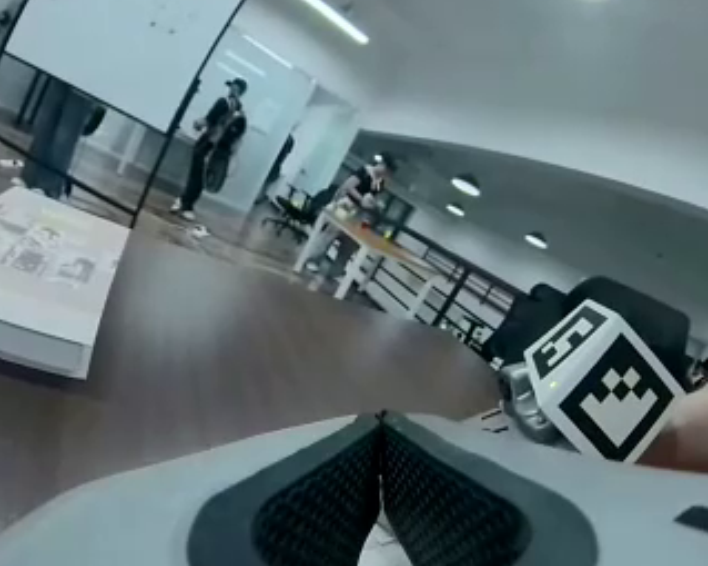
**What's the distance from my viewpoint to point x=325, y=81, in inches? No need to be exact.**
180 inches.

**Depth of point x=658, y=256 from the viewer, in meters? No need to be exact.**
3.83 meters.

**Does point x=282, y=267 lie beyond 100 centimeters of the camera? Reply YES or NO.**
YES.

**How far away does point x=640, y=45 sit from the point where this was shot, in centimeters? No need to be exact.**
194 centimeters.

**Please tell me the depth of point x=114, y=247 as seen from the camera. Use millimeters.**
355 millimeters.

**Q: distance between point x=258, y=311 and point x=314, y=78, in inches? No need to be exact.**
200 inches.

